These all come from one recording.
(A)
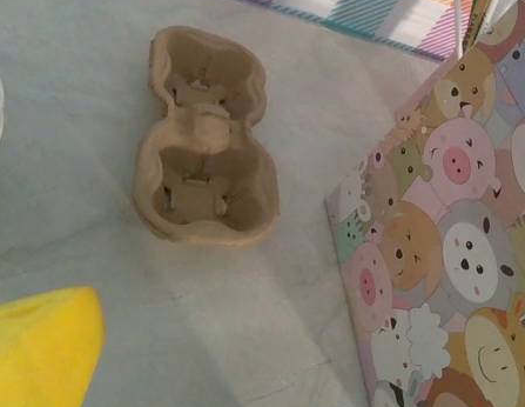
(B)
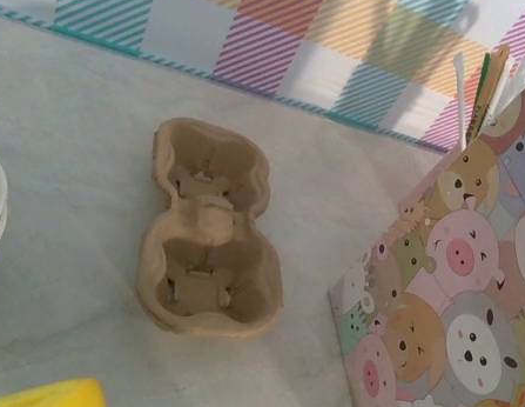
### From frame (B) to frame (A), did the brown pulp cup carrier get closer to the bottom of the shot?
No

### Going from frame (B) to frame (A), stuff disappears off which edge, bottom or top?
Top

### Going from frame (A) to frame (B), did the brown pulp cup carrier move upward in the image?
No

